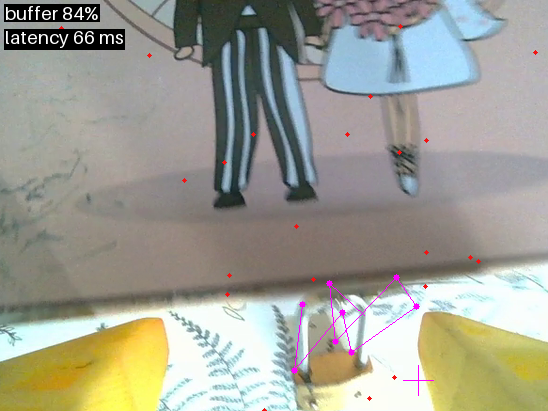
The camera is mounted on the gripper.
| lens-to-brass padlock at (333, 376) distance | 140 millimetres |
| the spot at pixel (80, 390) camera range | 63 millimetres |
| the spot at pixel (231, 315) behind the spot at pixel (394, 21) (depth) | 76 millimetres |
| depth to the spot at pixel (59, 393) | 63 millimetres |
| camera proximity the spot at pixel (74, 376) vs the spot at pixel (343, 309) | the spot at pixel (74, 376) |
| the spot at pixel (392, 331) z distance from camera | 159 millimetres |
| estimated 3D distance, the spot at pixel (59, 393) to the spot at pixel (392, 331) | 133 millimetres |
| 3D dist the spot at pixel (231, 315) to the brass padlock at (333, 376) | 48 millimetres |
